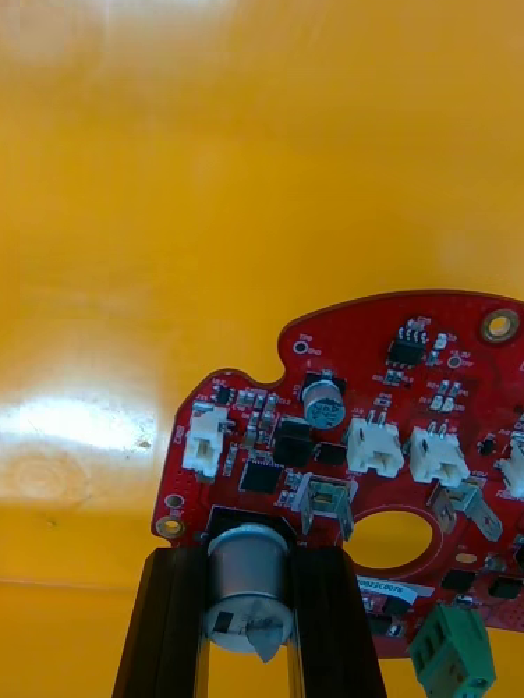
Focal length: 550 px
Q1. farther from camera: the surface at (138,14) than the surface at (91,273)? Answer in JSON.
A1. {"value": false}

Q2. What is the distance between the surface at (138,14) and the surface at (290,144), measured point to point (cm)? Answer in JSON.
A2. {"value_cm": 5}

Q3. I need to know which is nearer the camera, the surface at (290,144) or the surface at (195,358). Answer in JSON.
A3. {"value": "surface at (290,144)"}

Q4. what is distance of the surface at (212,245) to the camera
(Unit: cm) Answer in JSON.
A4. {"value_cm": 17}

Q5. Range to the surface at (50,216) (cm)? Answer in JSON.
A5. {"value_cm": 16}

Q6. How far away does the surface at (381,220) sit from the point where this was shot (cm)? Answer in JSON.
A6. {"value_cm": 17}

Q7. If you measured straight from the surface at (195,358) to the surface at (381,220) with a ruler, what would you get (cm)? Answer in JSON.
A7. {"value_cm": 8}

